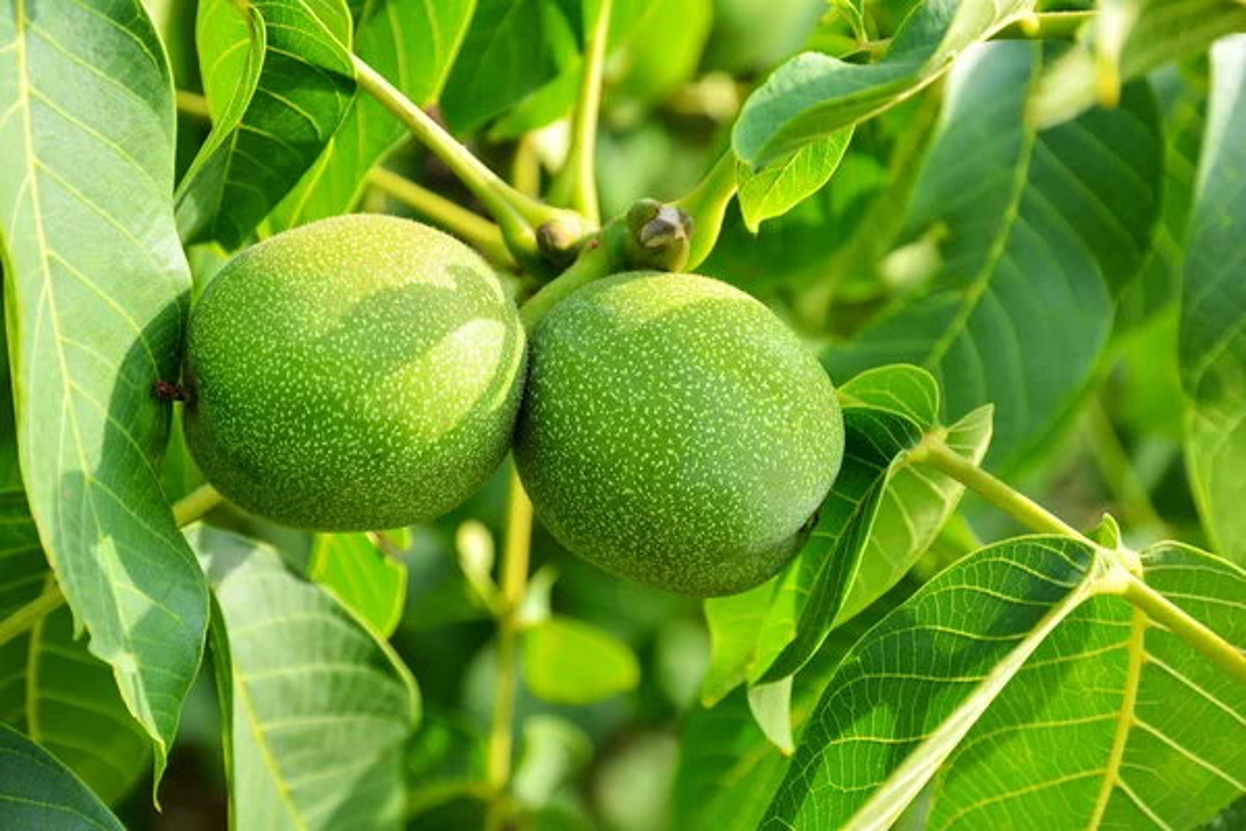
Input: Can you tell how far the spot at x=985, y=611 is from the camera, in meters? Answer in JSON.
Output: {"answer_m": 0.315}
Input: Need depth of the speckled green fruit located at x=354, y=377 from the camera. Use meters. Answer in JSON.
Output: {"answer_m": 0.299}
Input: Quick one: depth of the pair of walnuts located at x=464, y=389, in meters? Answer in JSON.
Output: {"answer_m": 0.305}
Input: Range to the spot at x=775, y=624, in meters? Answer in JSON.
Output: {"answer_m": 0.344}
